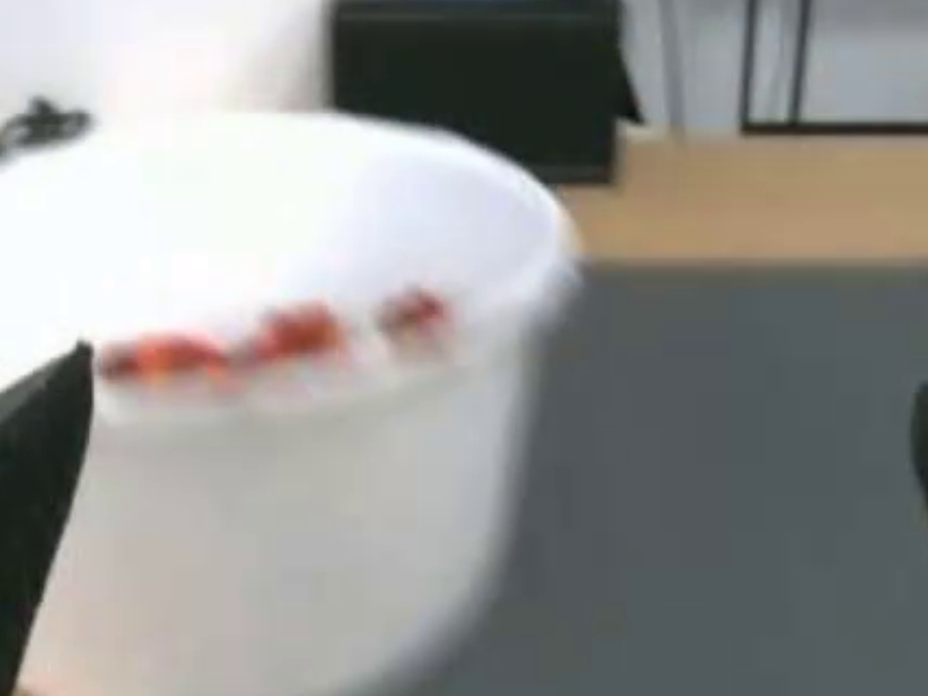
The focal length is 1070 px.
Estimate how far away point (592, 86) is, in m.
0.70
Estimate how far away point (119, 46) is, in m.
0.81
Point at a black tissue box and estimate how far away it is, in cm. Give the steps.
Location: (522, 75)
Edges: (331, 75), (626, 81)
Apparent span = sqrt((626 - 331)^2 + (81 - 75)^2) = 295 px
Physical span ≈ 19.3 cm
Distance = focal length * physical span / apparent span = 1070 * 19.3 / 295 = 70.0 cm
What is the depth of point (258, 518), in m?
0.27
